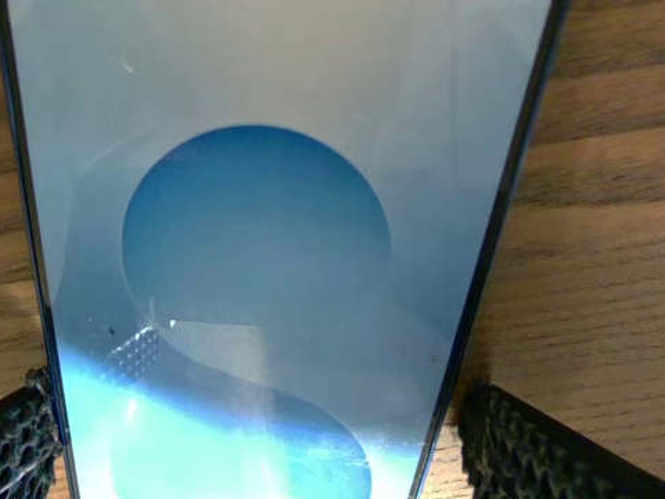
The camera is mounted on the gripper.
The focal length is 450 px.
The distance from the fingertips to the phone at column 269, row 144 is 5.6 cm.
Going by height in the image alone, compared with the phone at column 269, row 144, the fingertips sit lower.
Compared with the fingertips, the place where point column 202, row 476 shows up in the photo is lower.
